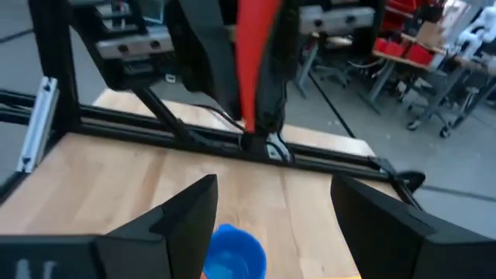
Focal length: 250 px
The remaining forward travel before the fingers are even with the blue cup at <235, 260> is 16.3 cm.
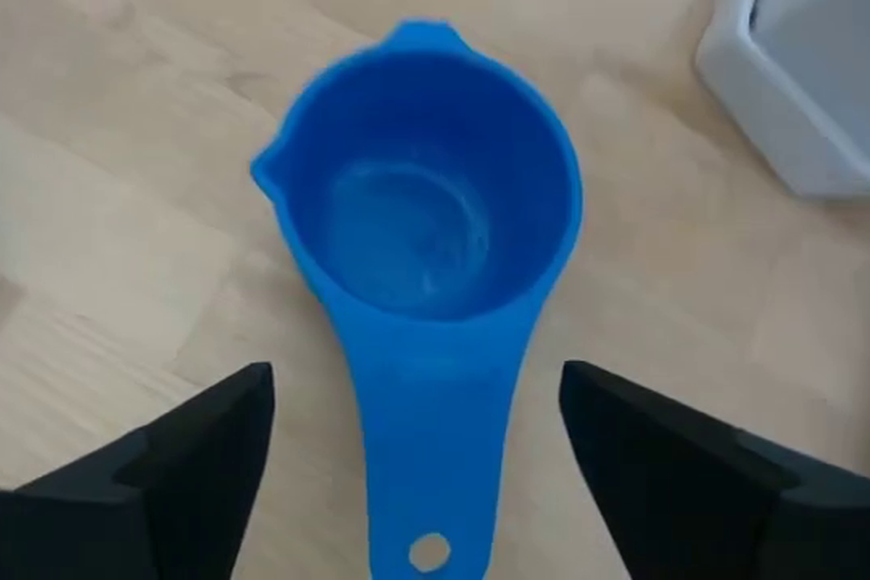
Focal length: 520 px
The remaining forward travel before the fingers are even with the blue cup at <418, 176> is 7.3 cm.
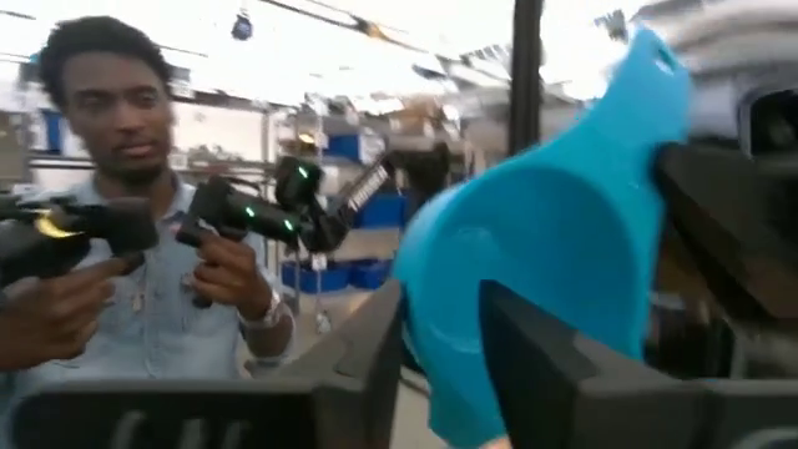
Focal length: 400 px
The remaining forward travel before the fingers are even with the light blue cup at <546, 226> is 2.7 cm.
